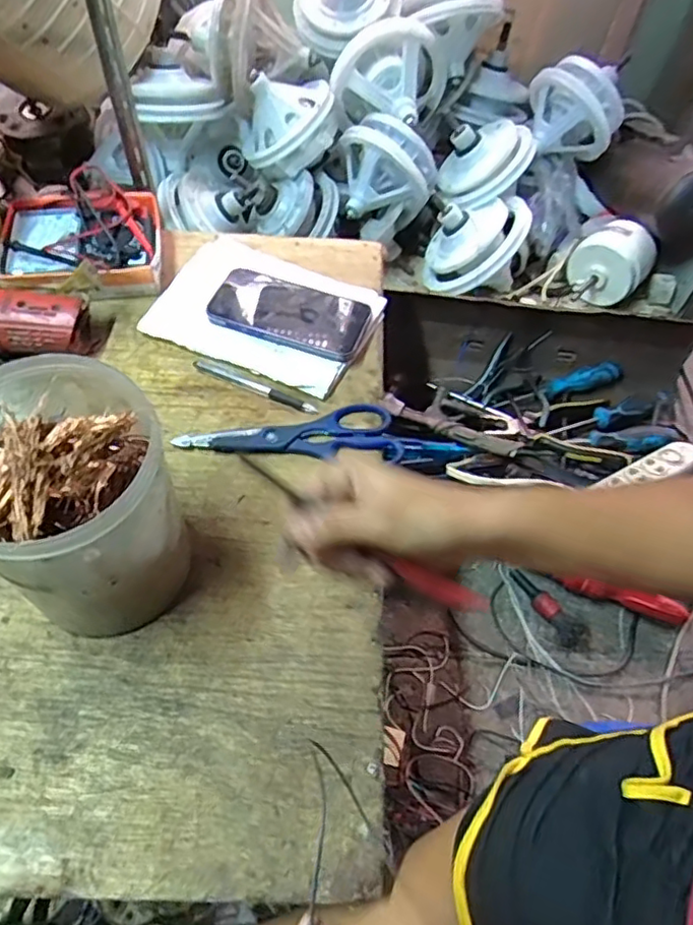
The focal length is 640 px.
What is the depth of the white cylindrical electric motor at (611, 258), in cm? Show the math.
Opposite edges: (578, 298), (646, 229)
Real span across the view ~ 13.7 cm
Apparent span = sqrt((646 - 578)**2 + (298 - 229)**2) = 97 px
Distance = focal length * real span / apparent span = 640 * 13.7 / 97 = 90.4 cm
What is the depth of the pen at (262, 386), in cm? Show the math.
Opposite edges: (195, 361), (318, 411)
Real span across the view ~ 13.0 cm
Apparent span = sqrt((318 - 195)**2 + (411 - 361)**2) = 133 px
Distance = focal length * real span / apparent span = 640 * 13.0 / 133 = 62.6 cm
